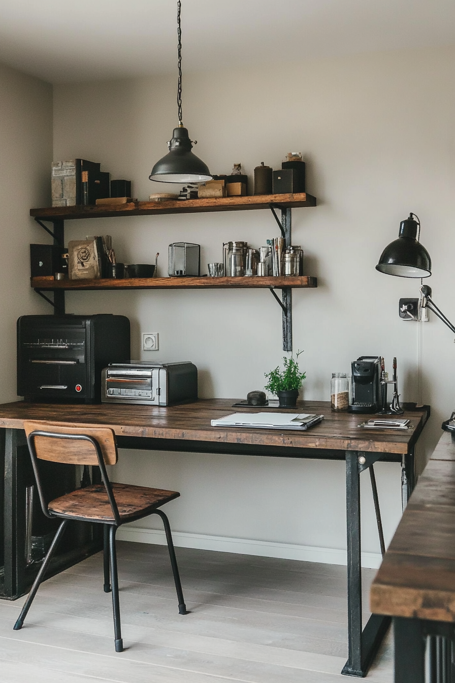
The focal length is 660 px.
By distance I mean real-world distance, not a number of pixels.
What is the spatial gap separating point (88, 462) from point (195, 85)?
7.12ft

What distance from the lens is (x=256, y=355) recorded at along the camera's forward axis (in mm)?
3449

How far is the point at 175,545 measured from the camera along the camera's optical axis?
3643 mm

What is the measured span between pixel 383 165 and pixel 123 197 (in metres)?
1.34

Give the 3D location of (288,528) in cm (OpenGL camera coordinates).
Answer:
(32, -97, -343)

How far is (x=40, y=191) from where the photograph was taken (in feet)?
12.3

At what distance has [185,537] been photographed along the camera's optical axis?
3609 mm

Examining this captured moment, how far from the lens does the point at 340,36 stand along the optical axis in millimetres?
3010

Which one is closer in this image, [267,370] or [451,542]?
[451,542]

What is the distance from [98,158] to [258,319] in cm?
133

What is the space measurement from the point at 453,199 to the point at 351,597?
186cm

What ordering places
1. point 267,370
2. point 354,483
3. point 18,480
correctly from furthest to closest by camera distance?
1. point 267,370
2. point 18,480
3. point 354,483

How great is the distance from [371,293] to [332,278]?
0.69ft

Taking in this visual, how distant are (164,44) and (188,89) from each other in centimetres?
41

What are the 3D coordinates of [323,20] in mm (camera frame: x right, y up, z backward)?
(417, 1393, -2844)

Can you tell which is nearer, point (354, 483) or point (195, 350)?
point (354, 483)

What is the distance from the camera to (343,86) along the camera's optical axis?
3.25 metres

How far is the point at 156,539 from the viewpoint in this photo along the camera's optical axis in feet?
12.0

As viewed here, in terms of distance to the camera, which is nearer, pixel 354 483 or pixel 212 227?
pixel 354 483

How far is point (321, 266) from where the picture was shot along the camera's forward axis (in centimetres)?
331

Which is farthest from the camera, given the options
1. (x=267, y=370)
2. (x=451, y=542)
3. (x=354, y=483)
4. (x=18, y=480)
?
(x=267, y=370)

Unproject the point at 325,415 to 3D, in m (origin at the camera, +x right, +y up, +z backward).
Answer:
(0.43, -0.32, -2.85)

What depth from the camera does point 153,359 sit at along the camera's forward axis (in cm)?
365
